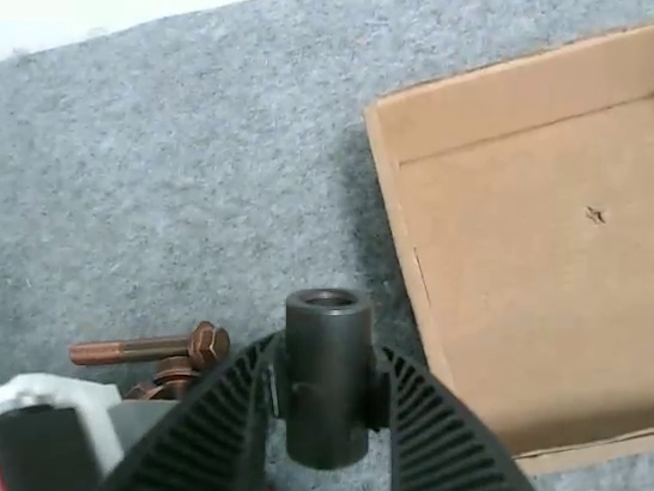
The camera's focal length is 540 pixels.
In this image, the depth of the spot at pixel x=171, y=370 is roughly 21.8 cm.
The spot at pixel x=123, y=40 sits 38.7 cm from the camera.
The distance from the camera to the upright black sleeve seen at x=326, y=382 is 10.6 cm.
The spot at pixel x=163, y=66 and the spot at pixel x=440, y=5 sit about 17.8 cm from each other.
